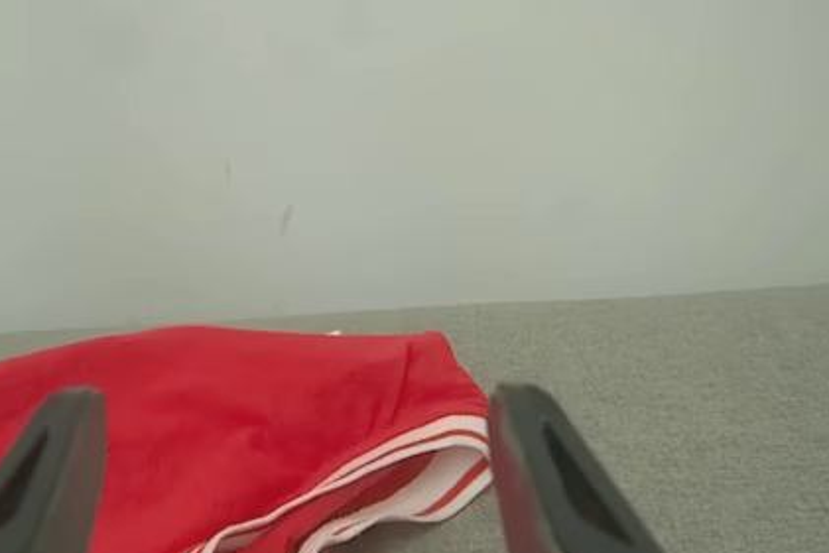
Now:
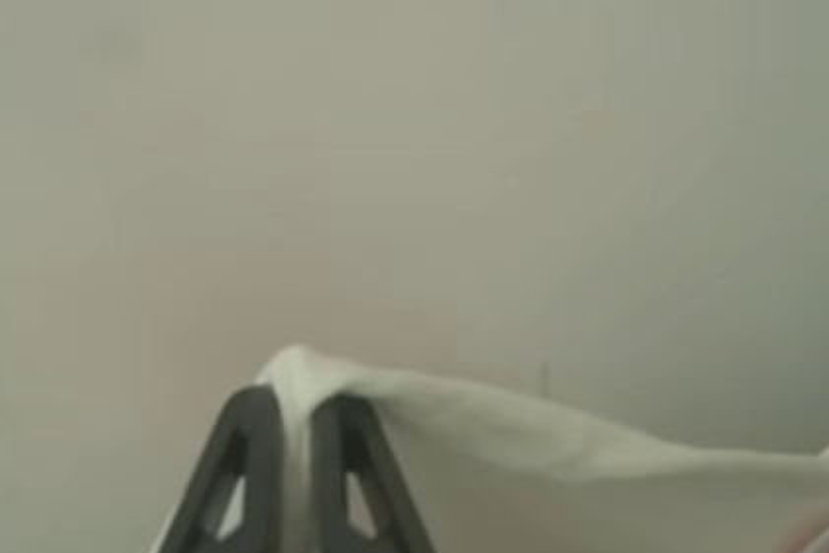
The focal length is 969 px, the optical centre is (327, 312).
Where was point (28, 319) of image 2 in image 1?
[50, 87]
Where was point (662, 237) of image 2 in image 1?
[527, 172]
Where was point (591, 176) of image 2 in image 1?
[495, 113]
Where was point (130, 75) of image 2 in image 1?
out of view
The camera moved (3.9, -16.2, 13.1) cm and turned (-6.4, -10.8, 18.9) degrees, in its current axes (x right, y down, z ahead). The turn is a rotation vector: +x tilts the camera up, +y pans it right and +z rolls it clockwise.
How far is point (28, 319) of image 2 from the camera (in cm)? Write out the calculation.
In image 1: (50, 87)
Lens distortion: small
Corrected for the turn = (50, 87) rotated by (6.4, 10.8, -18.9) degrees = (158, 55)
Parallax in y = 55 - 319 = -264 px
Pixels from centre = 55 - 312 = -257 px
Depth = (focal length * move down - pixels from centre * move ahead) / parallax = (969 * (-16.2) - (-257) * 13.1) / (-264) = (-15697.8 - (-3366.7)) / (-264) = -12331.1 / (-264) = 46.7 cm
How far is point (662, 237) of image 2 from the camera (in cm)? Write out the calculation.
In image 1: (527, 172)
Lens distortion: small
Corrected for the turn = (527, 172) rotated by (6.4, 10.8, -18.9) degrees = (651, -44)
Parallax in y = -44 - 237 = -281 px
Pixels from centre = -44 - 312 = -356 px
Depth = (focal length * move down - pixels from centre * move ahead) / parallax = (969 * (-16.2) - (-356) * 13.1) / (-281) = (-15697.8 - (-4663.6)) / (-281) = -11034.2 / (-281) = 39.3 cm
